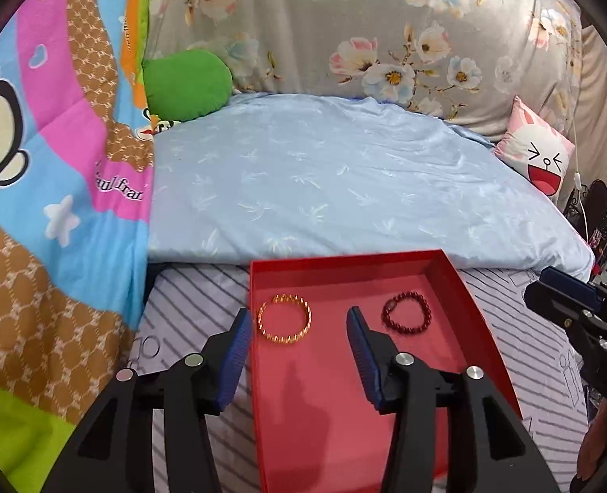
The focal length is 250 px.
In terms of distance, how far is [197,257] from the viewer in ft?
0.903

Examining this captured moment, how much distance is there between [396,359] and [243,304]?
22.0cm

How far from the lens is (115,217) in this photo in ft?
0.891

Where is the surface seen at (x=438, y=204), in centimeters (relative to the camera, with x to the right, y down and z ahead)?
(23.8, -7.4, 38.5)

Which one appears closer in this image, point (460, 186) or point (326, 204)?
point (326, 204)

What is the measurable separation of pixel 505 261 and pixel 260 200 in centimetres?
41.3

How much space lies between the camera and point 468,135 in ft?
2.656

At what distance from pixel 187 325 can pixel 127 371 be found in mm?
192

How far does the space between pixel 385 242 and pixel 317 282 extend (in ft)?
0.341

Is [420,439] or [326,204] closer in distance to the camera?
[420,439]

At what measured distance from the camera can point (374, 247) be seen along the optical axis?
0.982 ft

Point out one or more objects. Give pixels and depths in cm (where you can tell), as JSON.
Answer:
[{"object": "dark red bead bracelet", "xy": [407, 310]}, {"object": "pink rabbit pillow", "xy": [538, 160]}, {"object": "folded light blue quilt", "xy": [338, 180], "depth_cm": 40.2}, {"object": "shallow red tray", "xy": [494, 349], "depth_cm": 18.1}, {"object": "gold bangle", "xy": [284, 318]}, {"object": "colourful monkey-print blanket", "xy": [50, 188]}]

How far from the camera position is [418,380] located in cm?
6.2

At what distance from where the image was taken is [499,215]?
40.1 centimetres

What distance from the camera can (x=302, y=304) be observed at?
266 millimetres

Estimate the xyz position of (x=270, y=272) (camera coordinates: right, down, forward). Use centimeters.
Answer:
(-3.5, 2.8, 26.2)

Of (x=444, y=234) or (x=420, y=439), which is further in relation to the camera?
(x=444, y=234)

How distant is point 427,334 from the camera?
24.8 centimetres
